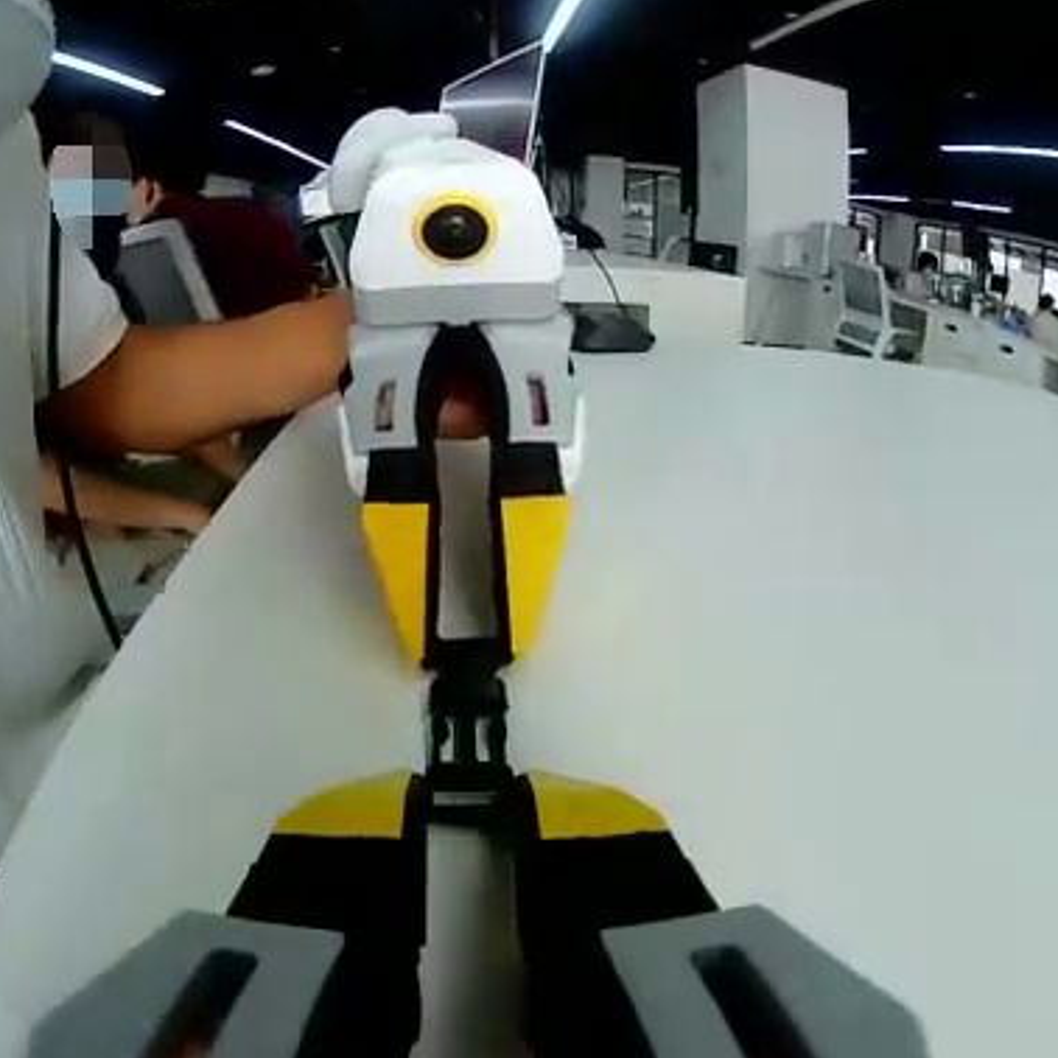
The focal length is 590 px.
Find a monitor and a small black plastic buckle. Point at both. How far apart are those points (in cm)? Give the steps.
Monitor: at (494, 104), depth ≈ 75.3 cm
Small black plastic buckle: at (468, 771), depth ≈ 13.3 cm
Gap across the image ≈ 71.4 cm
Depth gap = 75.3 − 13.3 = 62.0 cm
Distance = √(gap across the image² + depth gap²) = √(71.4² + 62.0²) = 94.6 cm
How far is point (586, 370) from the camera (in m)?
0.506
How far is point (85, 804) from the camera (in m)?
0.122
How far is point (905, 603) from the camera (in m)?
0.188
